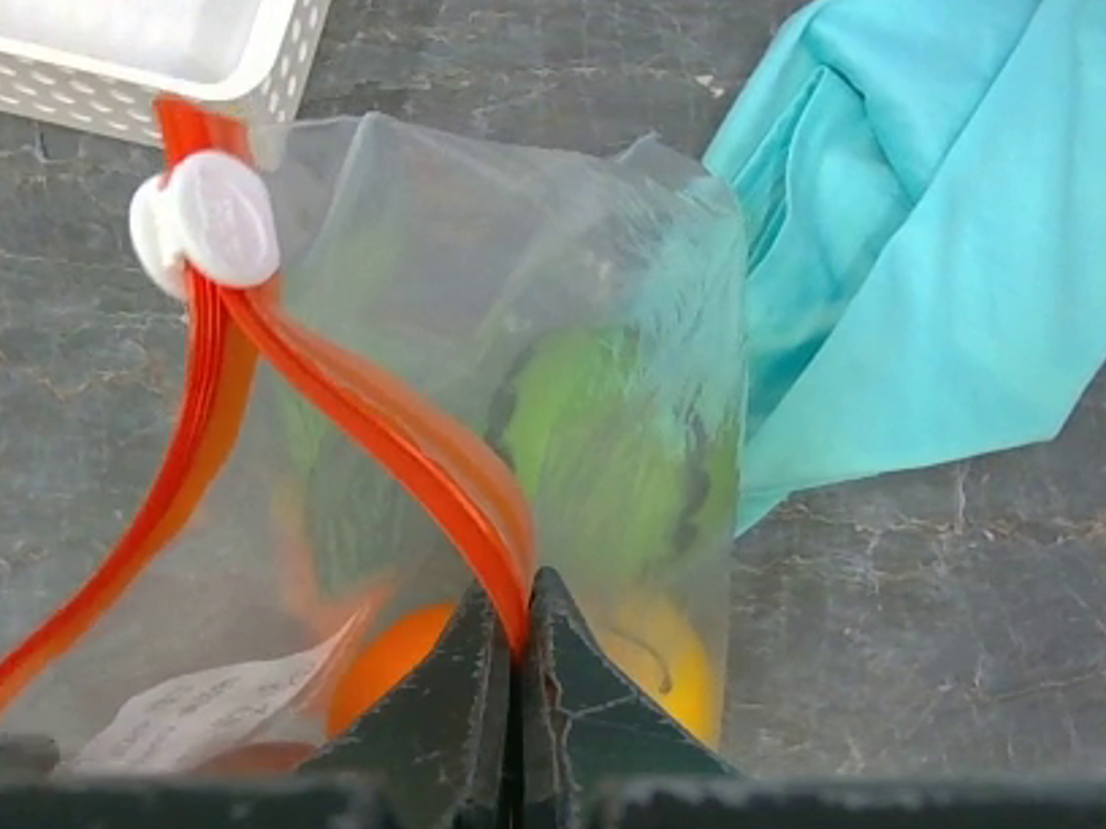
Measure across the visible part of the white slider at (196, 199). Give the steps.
Physical size ~ 1.4 cm
Edge pixels: (188, 157), (212, 279)
Size in pixels = sqrt((212 - 188)**2 + (279 - 157)**2) = 124 px
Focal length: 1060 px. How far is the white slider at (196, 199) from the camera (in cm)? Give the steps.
Depth = focal length * physical size / size in pixels = 1060 * 1.4 / 124 = 12.0 cm
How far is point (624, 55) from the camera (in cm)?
42.9
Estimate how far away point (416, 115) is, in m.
0.425
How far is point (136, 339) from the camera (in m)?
0.411
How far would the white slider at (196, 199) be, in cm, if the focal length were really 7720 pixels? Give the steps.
Depth = focal length * physical size / size in pixels = 7720 * 1.4 / 124 = 87.2 cm
